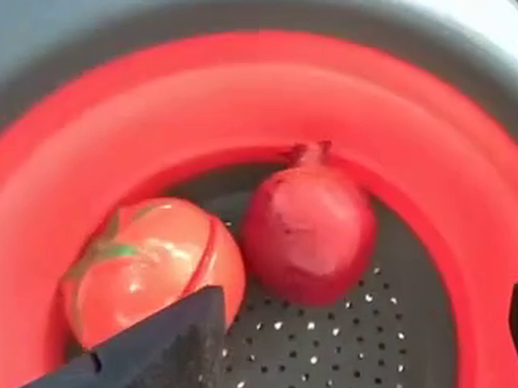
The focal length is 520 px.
Query: camera to the dark red pomegranate-like fruit distance pls
No need to be exact. Tell me briefly.
Result: 16 centimetres.
Query: In the real world, how wide is the dark red pomegranate-like fruit? No need to be exact. Tell me briefly.
Result: 4 centimetres or so.
